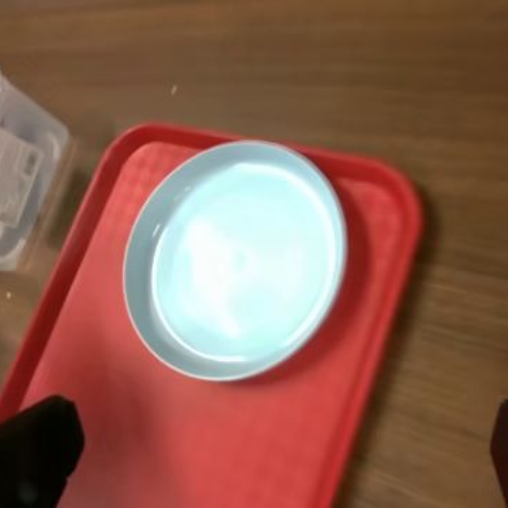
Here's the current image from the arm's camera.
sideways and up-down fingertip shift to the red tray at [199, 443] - 6.1 centimeters left, 19.4 centimeters down.
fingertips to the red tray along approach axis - 17.3 centimeters.
